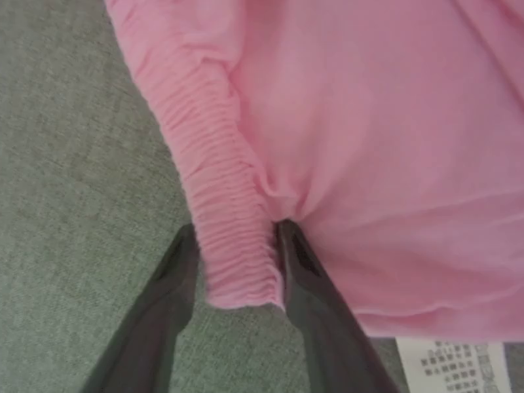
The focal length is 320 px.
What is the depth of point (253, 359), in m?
0.098
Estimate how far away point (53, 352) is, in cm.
11.7
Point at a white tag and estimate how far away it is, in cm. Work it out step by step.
Location: (455, 372)
Edge pixels: (406, 378), (505, 362)
Size in the image = √((505 − 406)² + (378 − 362)²) = 100 px
Real size ≈ 2.6 cm
Depth = focal length × real size ÷ size in the image = 320 × 2.6 ÷ 100 = 8.3 cm
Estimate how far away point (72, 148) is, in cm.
11.1
